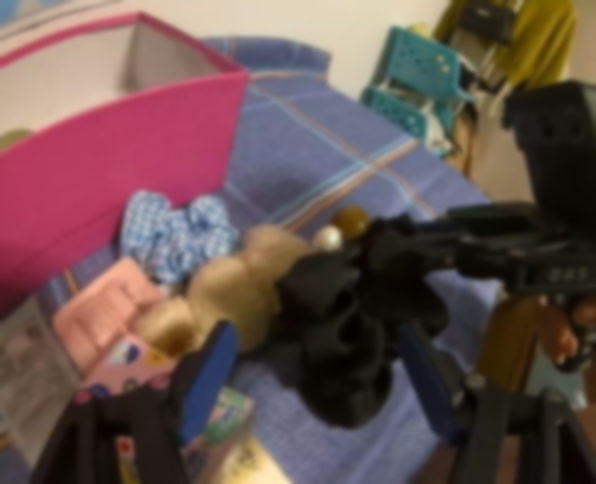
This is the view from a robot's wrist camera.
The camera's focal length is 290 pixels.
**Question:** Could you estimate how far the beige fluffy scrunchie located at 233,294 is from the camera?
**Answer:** approximately 5.7 inches

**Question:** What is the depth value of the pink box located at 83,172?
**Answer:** approximately 4.8 inches

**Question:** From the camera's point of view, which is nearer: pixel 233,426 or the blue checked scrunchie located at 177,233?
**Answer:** pixel 233,426

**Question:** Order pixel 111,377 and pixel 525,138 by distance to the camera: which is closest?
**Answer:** pixel 111,377

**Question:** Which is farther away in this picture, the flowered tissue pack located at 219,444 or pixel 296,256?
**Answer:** pixel 296,256

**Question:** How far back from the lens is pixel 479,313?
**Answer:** approximately 8.7 inches

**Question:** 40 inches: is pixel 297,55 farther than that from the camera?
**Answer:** nope

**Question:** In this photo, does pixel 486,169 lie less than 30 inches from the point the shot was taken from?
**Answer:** nope

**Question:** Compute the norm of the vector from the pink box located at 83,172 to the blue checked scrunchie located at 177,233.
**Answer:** approximately 2.9 inches

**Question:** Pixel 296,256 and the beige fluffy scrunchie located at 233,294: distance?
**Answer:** approximately 1.7 inches

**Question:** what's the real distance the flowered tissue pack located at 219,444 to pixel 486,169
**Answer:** approximately 55.8 inches

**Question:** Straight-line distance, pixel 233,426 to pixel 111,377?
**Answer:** approximately 2.3 inches

